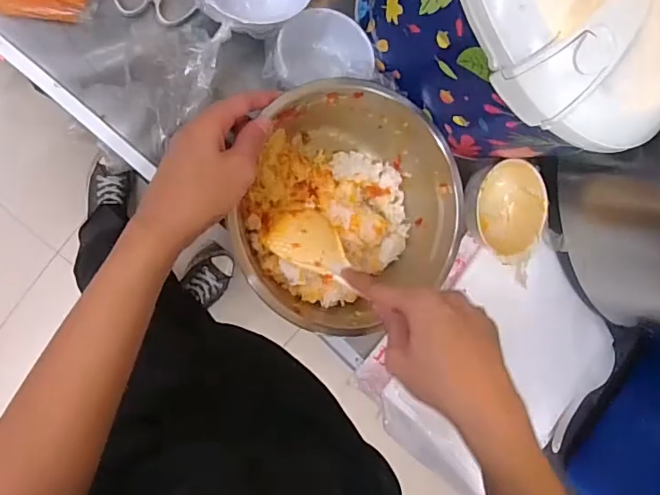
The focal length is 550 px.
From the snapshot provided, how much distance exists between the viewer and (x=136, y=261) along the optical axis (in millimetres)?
328

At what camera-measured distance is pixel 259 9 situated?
0.45m

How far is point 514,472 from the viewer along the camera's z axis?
1.088 ft

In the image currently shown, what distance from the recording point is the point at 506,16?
13.47 inches

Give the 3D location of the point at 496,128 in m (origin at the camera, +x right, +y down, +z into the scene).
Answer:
(0.138, -0.101, 0.434)

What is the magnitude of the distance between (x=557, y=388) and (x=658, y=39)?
0.45m

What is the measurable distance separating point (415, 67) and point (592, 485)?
622 millimetres

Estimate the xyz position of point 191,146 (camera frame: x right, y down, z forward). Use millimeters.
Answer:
(-93, -72, 369)

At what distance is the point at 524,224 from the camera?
1.928 feet

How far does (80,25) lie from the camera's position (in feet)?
1.38

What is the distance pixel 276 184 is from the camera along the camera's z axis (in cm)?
47.8

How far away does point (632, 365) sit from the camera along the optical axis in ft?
2.32

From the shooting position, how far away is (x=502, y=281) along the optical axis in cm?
60.1

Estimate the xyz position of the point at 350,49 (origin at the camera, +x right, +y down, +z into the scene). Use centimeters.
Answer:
(2.2, -18.8, 49.9)
